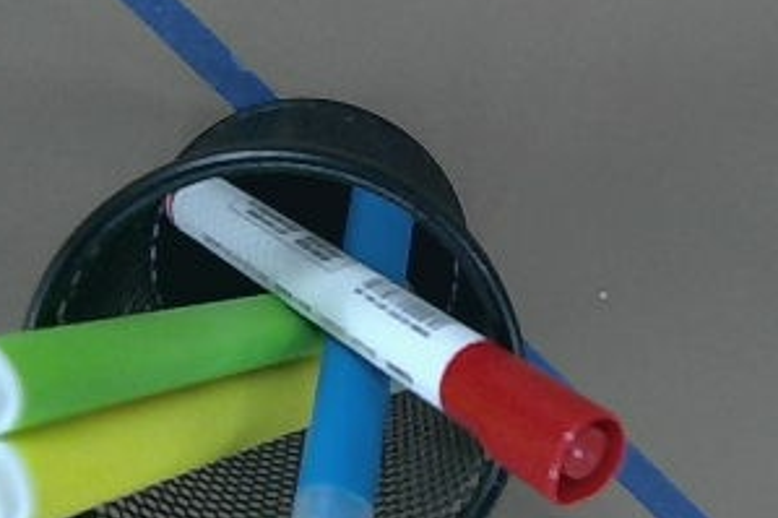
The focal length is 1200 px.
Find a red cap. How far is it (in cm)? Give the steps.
Position in the image: (532, 422)
Edges: (443, 372), (612, 475)
Span in the image = sqrt((612 - 443)^2 + (475 - 372)^2) = 198 px
True span: about 3.3 cm
Distance from the camera = focal length * true span / span in the image = 1200 * 3.3 / 198 = 20.0 cm
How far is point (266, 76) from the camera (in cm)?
29.5
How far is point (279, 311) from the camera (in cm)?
24.4
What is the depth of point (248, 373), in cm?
23.5
